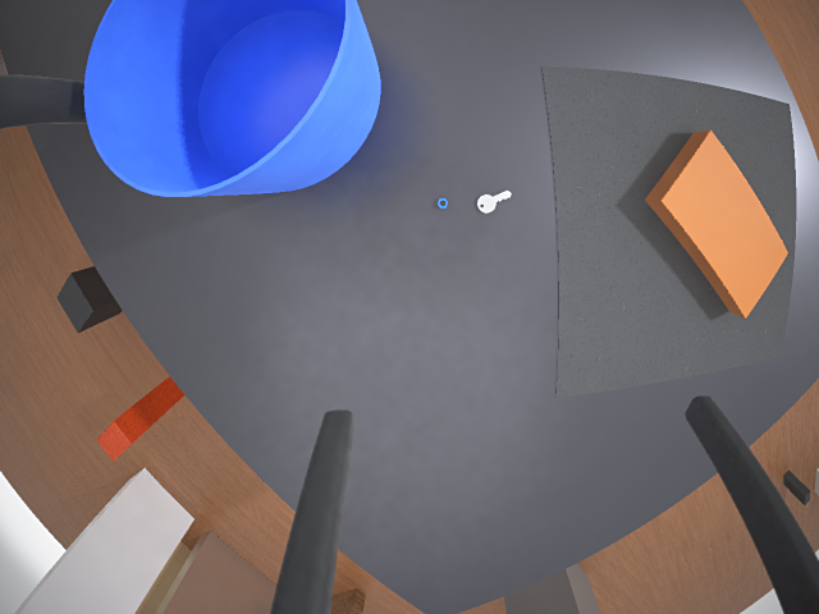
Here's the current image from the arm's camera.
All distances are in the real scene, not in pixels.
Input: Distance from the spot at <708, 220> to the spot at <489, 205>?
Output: 26.4 cm
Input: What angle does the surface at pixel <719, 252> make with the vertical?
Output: 90 deg
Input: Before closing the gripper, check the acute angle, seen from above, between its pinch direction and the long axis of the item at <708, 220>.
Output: 38 deg
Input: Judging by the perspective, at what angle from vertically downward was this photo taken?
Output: 16 deg
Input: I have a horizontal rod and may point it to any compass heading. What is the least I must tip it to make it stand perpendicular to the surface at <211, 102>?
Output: 90 deg
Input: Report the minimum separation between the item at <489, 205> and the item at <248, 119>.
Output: 13.6 cm
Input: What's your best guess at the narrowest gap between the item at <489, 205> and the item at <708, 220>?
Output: 16.5 cm
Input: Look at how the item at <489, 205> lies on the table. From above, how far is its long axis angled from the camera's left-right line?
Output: 35 deg
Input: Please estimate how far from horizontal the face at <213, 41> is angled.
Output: 88 deg
